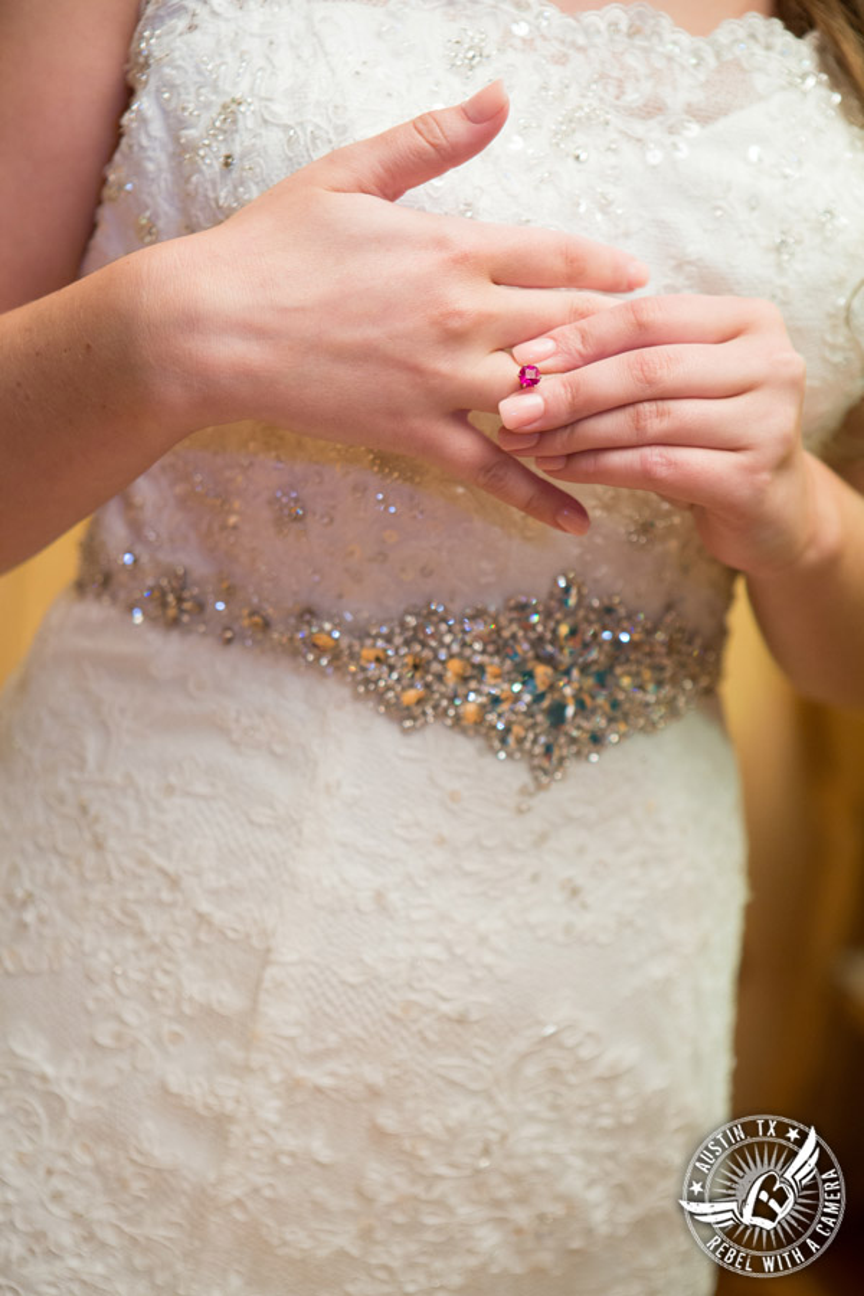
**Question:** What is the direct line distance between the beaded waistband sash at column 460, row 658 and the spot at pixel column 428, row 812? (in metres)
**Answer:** about 0.067 m

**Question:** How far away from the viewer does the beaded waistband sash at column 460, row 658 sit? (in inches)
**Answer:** about 29.8 in

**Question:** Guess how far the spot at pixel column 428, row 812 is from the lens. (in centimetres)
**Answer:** about 74.4 cm

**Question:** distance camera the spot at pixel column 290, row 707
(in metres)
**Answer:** about 0.746 m

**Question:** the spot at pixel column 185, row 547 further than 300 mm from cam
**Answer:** yes

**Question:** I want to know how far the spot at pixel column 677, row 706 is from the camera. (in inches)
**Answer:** about 31.9 in

